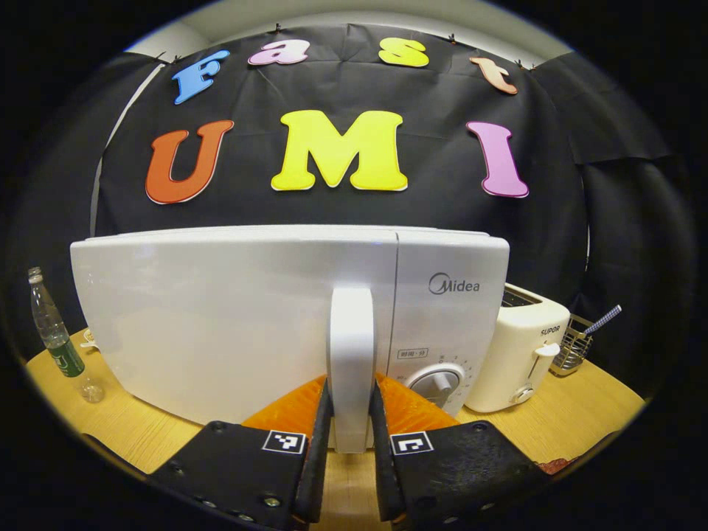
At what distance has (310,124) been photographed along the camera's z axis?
20.90 inches

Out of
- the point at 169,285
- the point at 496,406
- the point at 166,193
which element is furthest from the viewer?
the point at 166,193

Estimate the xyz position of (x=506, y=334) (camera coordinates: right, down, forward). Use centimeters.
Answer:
(14.6, 7.4, 18.2)

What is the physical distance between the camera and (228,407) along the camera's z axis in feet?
0.443

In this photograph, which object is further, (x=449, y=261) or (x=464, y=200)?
(x=464, y=200)

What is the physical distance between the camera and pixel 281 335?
123 millimetres

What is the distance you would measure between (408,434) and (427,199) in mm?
568

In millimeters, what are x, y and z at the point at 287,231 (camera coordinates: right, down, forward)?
(-34, -19, 116)

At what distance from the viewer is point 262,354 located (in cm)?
12.6

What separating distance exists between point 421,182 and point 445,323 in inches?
20.21

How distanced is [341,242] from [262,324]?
68 millimetres

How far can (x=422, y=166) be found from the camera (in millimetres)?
540

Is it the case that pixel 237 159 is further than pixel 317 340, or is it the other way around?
pixel 237 159

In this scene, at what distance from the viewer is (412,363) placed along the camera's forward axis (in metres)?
0.132

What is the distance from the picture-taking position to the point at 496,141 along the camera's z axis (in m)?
0.505

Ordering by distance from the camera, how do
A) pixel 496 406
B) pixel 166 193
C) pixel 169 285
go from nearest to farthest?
pixel 169 285, pixel 496 406, pixel 166 193

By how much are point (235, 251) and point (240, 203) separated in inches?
20.10

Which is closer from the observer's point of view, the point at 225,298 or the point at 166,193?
the point at 225,298

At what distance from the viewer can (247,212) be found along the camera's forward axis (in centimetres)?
54.1

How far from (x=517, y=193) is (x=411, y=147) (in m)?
0.333

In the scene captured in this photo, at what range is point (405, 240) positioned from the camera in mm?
114

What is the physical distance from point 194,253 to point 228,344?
65mm

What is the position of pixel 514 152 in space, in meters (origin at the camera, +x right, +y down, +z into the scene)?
(0.481, -0.390, 0.509)
